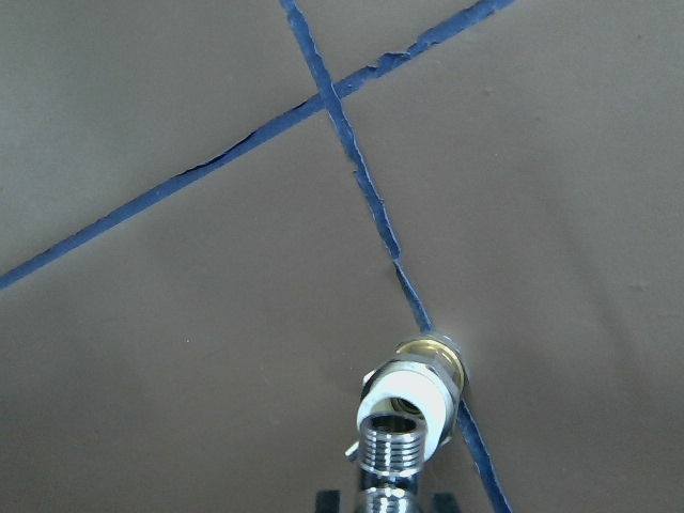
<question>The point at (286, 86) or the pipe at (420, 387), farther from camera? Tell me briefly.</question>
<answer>The point at (286, 86), by depth.</answer>
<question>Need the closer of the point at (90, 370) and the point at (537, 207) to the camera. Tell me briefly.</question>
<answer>The point at (537, 207).</answer>
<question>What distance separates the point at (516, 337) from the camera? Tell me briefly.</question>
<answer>The point at (516, 337) sits about 26.8 centimetres away.</answer>
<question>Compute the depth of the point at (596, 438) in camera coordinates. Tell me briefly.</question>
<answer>Depth: 25.8 centimetres.</answer>
